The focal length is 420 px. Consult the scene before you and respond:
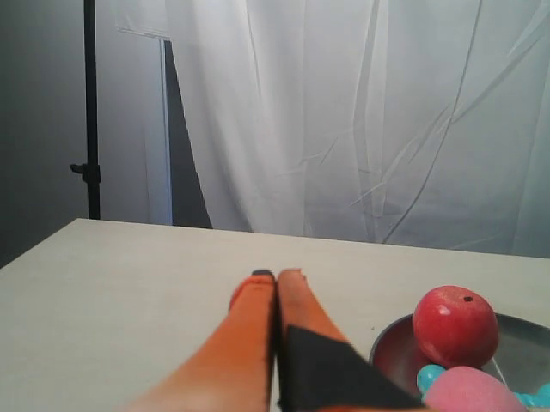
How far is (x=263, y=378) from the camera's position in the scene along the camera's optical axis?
0.07 m

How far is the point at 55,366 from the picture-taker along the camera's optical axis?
40.2 cm

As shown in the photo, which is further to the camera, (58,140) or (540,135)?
(58,140)

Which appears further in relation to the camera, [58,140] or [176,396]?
[58,140]

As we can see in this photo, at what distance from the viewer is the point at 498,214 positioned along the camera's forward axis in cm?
75.9

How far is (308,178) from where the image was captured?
2.645 feet

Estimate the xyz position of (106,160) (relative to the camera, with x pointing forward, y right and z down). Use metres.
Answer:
(0.963, -0.379, -0.059)

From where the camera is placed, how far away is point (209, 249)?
2.107ft

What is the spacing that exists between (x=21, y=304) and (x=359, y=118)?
0.58 meters

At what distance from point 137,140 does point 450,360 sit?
30.33 inches

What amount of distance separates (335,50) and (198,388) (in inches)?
28.13

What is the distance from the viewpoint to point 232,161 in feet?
2.67

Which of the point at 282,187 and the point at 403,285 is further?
the point at 282,187

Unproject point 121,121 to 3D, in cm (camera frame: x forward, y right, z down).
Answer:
(93.0, -33.2, -14.3)

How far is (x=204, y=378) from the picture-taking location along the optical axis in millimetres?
67

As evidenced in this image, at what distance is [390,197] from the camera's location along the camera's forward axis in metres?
0.79

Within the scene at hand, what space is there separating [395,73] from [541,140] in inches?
10.42
